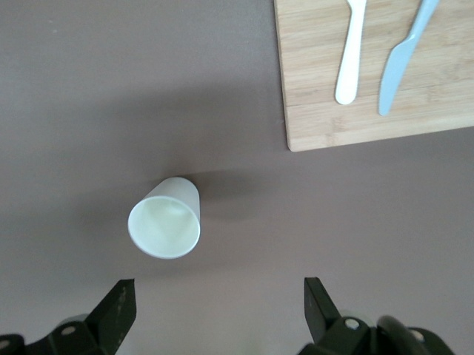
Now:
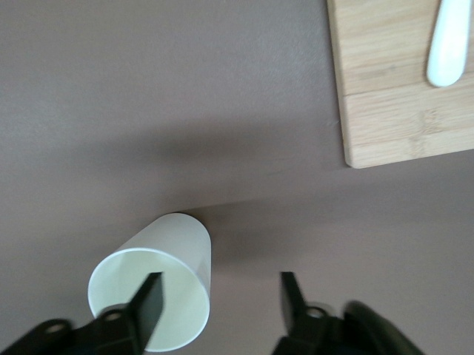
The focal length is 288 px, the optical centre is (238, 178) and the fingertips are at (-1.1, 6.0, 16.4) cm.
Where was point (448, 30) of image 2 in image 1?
[347, 71]
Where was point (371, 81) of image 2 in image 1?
[302, 98]
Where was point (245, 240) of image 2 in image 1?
[222, 196]
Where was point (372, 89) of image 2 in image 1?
[303, 103]
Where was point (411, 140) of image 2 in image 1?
[326, 135]
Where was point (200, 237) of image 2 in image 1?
[193, 192]
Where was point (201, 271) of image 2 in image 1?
[195, 210]
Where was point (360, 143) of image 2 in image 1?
[295, 136]
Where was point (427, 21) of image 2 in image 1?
[337, 64]
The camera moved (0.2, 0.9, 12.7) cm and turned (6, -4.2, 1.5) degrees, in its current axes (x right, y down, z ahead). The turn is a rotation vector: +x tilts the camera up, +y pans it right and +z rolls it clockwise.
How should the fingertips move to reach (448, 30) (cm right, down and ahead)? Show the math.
Match in image 1: (347, 71)
Lens distortion: small
Corrected for the turn = (347, 71) rotated by (-6, 4.2, -1.5) degrees = (365, 98)
Shift in x = 365 − 448 = -83 px
Pixels from centre = 365 − 238 = 127 px
Depth = (focal length × move right − pixels from centre × move ahead) / shift = (288 × 0.2 − 127 × 12.7) / (-83) = (57.6 − 1612.9) / (-83) = -1555.3 / (-83) = 18.7 cm
Right of the camera ≈ 13.8 cm
Down from the camera ≈ -9.8 cm
Offset = (right, down, depth) − fingertips = (13.8, -9.8, 18.7) − (-1.1, 6.0, 16.4) = (14.9, -15.8, 2.3) cm
If I closed now, would that point be between the fingertips? no
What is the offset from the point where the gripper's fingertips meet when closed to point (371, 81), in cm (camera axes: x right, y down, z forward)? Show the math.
Match in image 1: (302, 98)
Lens distortion: small
Corrected for the turn = (302, 98) rotated by (-6, 4.2, -1.5) degrees = (321, 127)
Shift in x = 321 − 371 = -50 px
Pixels from centre = 321 − 238 = 83 px
Depth = (focal length × move right − pixels from centre × move ahead) / shift = (288 × 0.2 − 83 × 12.7) / (-50) = (57.6 − 1054.1) / (-50) = -996.5 / (-50) = 19.9 cm
Right of the camera = (x − centre x) × depth / focal length = (371 − 238) × 19.9 / 288 = 9.2 cm
Down from the camera = (y − centre y) × depth / focal length = (81 − 178) × 19.9 / 288 = -6.7 cm
Offset = (right, down, depth) − fingertips = (9.2, -6.7, 19.9) − (-1.1, 6.0, 16.4) = (10.3, -12.7, 3.5) cm
If I closed now, would that point be between the fingertips? no
